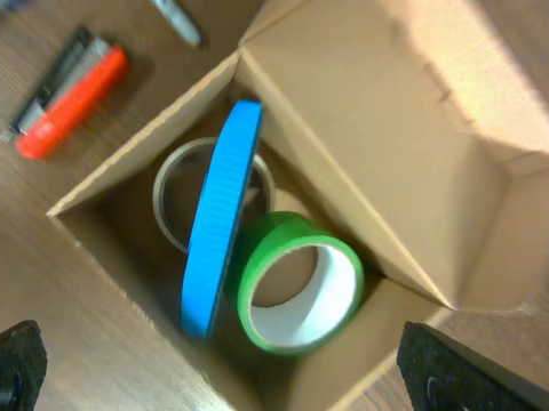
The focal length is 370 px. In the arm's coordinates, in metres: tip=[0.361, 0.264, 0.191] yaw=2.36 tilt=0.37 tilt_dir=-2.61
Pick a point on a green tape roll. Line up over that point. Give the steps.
Green tape roll: at (288, 327)
Where the gripper would land: (204, 247)
Offset right in the picture ≈ 0.064 m
Offset up in the picture ≈ -0.069 m
Picture right, in the arm's axes = (cos(yaw), sin(yaw)) = (cos(2.36), sin(2.36)) = (-0.710, 0.704)
Picture up, in the arm's axes = (-sin(yaw), cos(yaw)) = (-0.704, -0.710)
Move = offset right × picture right + offset up × picture up = 0.064 × (-0.710, 0.704) + (-0.069) × (-0.704, -0.710) = (0.003, 0.094) m
Goal = tip + move = (0.361, 0.264) + (0.003, 0.094) = (0.364, 0.358) m
Length of the move = √(0.003² + 0.094²) = 0.094 m
Lined up before the move (within 0.02 m)? 0.094 ≥ 0.02, so no
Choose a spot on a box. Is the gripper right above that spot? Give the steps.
Box: at (418, 147)
Where the gripper would land: (204, 247)
Offset right in the picture ≈ 0.136 m
Offset up in the picture ≈ 0.062 m
Picture right, in the arm's axes = (cos(yaw), sin(yaw)) = (cos(2.36), sin(2.36)) = (-0.710, 0.704)
Picture up, in the arm's axes = (-sin(yaw), cos(yaw)) = (-0.704, -0.710)
Move = offset right × picture right + offset up × picture up = 0.136 × (-0.710, 0.704) + 0.062 × (-0.704, -0.710) = (-0.140, 0.052) m
Goal = tip + move = (0.361, 0.264) + (-0.140, 0.052) = (0.221, 0.316) m
Length of the move = √((-0.140)² + 0.052²) = 0.149 m
Lined up (within 0.02 m)? 0.149 ≥ 0.02, so no
